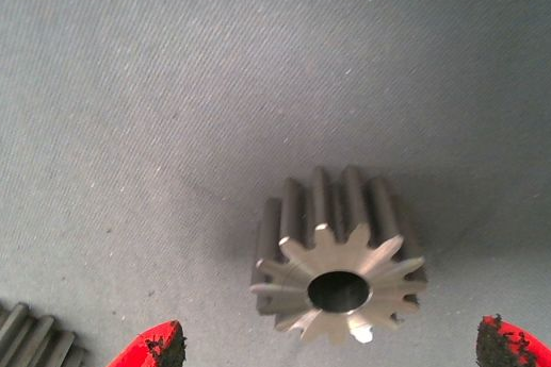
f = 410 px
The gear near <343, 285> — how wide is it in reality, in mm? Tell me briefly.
Looks like 36 mm.
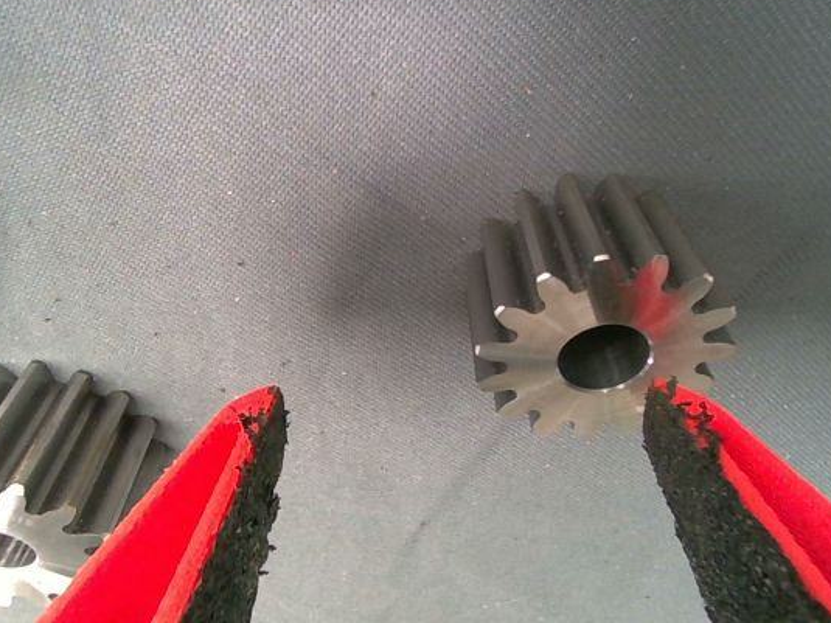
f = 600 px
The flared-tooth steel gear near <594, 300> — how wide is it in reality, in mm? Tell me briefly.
Looks like 37 mm.
